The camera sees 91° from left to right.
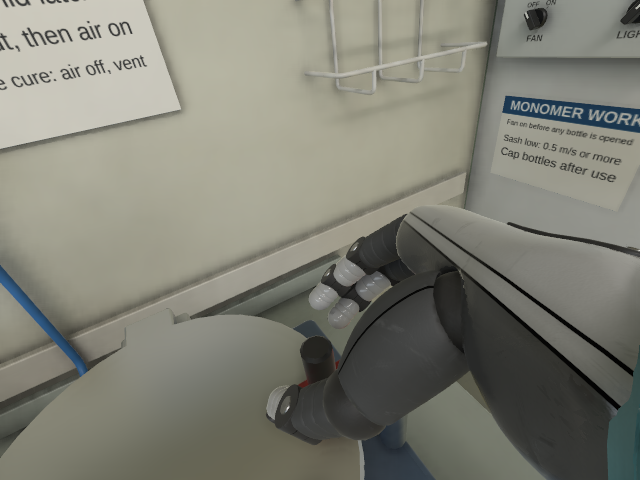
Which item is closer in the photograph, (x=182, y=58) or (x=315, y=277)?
(x=182, y=58)

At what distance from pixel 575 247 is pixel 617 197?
0.589 meters

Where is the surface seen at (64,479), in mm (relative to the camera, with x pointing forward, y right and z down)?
(178, -145, 136)

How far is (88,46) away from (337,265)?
13.03 inches

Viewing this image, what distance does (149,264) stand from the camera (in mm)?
433

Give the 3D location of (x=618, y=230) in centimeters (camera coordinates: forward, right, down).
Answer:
(50.0, 47.6, -1.5)

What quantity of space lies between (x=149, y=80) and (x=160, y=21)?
5.9cm

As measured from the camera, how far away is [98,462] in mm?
183

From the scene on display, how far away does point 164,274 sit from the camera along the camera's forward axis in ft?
1.476

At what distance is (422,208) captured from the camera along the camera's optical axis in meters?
0.125

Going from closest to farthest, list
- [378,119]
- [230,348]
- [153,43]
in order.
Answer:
[230,348] < [153,43] < [378,119]

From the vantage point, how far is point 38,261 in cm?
36.6

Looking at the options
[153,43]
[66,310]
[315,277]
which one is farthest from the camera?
[315,277]

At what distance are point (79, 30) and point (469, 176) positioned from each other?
701 mm

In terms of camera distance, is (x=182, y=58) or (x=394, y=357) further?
(x=182, y=58)

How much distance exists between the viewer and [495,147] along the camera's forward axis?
625mm

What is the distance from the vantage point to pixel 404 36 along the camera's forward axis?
18.61 inches

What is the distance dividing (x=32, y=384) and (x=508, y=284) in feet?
1.863

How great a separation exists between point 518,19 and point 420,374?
613mm

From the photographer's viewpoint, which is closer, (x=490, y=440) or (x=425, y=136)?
(x=490, y=440)

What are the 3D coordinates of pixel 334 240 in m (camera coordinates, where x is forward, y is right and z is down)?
(0.565, 0.026, 0.001)

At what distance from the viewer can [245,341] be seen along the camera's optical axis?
0.243 metres

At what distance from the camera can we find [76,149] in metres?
0.338
